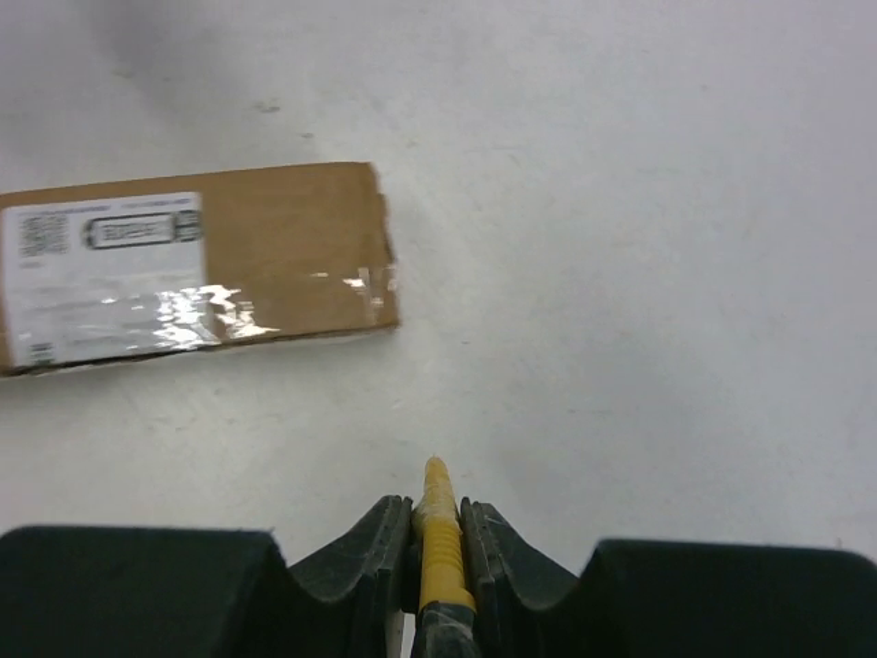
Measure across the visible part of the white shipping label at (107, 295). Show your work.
Physical size ≈ 6.1 cm
Opposite edges: (98, 200), (113, 357)
Size in the image = sqrt((113 - 98)^2 + (357 - 200)^2) = 158 px
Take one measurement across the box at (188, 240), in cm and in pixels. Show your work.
Physical size ≈ 6.9 cm
Opposite edges: (182, 176), (200, 348)
Size in the image = sqrt((200 - 182)^2 + (348 - 176)^2) = 173 px
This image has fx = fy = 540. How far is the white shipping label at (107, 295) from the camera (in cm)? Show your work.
Depth = focal length * physical size / size in the image = 540 * 6.1 / 158 = 20.8 cm
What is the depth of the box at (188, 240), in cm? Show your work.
Depth = focal length * physical size / size in the image = 540 * 6.9 / 173 = 21.5 cm
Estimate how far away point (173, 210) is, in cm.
21.0
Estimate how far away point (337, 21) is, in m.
0.29
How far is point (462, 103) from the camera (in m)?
0.29
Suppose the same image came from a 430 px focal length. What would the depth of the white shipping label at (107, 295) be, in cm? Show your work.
Depth = focal length * physical size / size in the image = 430 * 6.1 / 158 = 16.6 cm
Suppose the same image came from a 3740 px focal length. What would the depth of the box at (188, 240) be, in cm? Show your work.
Depth = focal length * physical size / size in the image = 3740 * 6.9 / 173 = 149.2 cm
